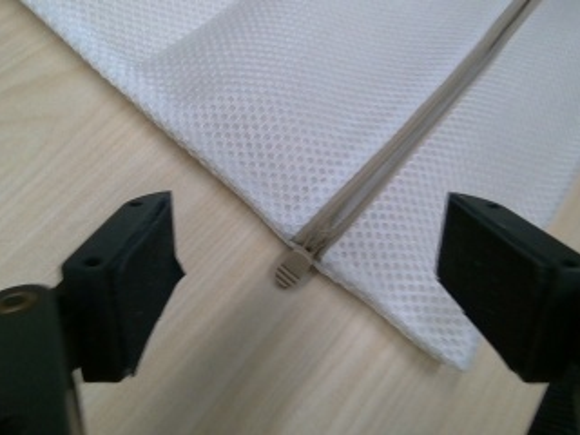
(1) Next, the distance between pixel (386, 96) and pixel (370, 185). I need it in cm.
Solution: Roughly 5.4cm
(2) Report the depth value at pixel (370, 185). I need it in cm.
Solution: Roughly 18.8cm
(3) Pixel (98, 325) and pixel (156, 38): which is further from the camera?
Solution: Pixel (156, 38)
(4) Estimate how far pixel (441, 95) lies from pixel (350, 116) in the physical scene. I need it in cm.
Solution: Roughly 5.8cm
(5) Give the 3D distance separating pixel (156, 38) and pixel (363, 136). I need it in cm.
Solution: Roughly 11.3cm
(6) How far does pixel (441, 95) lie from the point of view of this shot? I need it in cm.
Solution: Roughly 21.7cm
